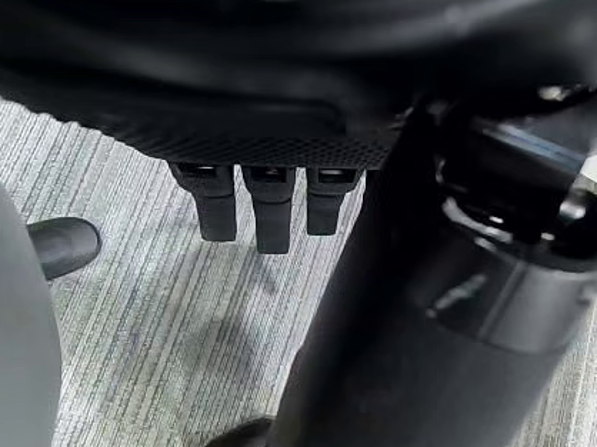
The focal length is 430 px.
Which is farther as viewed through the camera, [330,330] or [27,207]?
[27,207]

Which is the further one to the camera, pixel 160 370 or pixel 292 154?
pixel 160 370

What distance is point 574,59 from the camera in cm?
5.3

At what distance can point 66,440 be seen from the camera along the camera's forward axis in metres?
0.553

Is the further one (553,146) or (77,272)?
(77,272)

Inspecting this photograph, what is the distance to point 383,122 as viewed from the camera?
0.065m

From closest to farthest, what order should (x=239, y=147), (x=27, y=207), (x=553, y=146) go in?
(x=553, y=146), (x=239, y=147), (x=27, y=207)

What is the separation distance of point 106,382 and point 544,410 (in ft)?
2.381

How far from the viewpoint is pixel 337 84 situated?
5.8 centimetres

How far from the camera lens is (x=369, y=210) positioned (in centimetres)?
6.9

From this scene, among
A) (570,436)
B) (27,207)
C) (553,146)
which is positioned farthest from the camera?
(570,436)

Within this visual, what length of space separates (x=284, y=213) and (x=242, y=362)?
1.707 ft

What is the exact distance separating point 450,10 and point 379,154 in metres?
0.035

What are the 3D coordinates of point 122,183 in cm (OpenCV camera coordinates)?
(-24.0, -5.3, 60.0)

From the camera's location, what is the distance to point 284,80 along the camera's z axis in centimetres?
5.7

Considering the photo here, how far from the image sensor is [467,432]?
64 mm

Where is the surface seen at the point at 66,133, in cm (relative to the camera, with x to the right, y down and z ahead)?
(-30.4, -11.6, 58.4)

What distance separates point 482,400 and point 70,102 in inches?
2.93

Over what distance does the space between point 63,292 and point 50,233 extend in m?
0.083

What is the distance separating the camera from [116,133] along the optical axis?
0.256ft

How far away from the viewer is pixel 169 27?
0.173 feet

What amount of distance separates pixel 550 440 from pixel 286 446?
86.4 centimetres

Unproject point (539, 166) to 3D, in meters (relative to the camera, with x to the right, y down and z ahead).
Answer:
(0.032, -0.008, 0.056)
